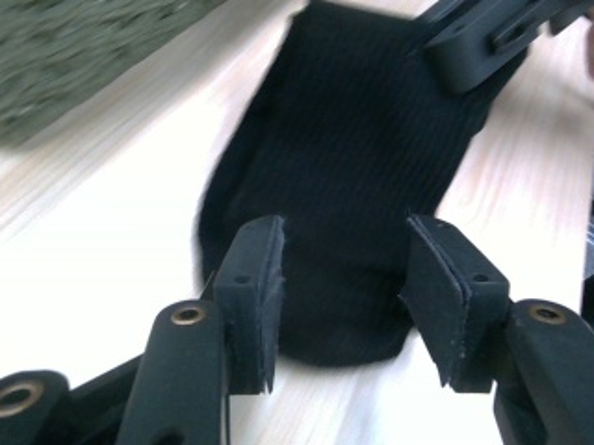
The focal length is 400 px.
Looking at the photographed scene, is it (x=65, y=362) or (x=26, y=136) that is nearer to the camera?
(x=65, y=362)

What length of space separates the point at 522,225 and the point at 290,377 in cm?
14.3

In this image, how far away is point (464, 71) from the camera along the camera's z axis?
0.443 ft

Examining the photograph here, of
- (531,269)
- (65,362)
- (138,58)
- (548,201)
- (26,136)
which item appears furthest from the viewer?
(548,201)

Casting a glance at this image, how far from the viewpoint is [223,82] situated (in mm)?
180

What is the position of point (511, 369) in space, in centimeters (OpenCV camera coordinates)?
(3.8, 2.6, 7.0)

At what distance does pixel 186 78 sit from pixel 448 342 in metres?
0.151

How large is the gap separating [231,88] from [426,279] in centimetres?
13.0

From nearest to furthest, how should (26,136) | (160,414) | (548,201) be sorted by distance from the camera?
(160,414), (26,136), (548,201)

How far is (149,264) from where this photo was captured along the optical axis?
13.6 cm

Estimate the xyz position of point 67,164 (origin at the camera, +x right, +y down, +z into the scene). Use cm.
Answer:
(-8.0, -2.0, 14.2)

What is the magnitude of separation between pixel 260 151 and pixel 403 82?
2.26 inches

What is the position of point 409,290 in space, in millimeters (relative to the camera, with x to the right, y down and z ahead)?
(30, 18, 106)

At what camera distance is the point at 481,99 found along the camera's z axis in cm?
14.6

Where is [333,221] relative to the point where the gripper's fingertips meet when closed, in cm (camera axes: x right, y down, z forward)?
(0.1, -0.8, 3.2)

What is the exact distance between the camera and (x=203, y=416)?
5.0cm

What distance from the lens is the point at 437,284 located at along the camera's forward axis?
84 mm

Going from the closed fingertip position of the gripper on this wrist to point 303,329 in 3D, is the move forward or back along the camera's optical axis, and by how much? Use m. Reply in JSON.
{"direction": "forward", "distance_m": 0.021}

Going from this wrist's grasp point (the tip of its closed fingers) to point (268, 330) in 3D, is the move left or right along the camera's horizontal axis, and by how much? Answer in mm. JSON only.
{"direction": "left", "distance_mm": 18}

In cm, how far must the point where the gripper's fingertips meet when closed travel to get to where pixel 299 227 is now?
3.4

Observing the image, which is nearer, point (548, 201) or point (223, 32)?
point (223, 32)

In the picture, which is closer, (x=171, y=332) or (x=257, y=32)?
(x=171, y=332)

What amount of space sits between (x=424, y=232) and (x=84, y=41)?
0.128 m

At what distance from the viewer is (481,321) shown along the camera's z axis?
0.238ft

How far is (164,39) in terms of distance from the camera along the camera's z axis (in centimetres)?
17.7

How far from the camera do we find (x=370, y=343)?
138 millimetres

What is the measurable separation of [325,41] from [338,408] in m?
0.128
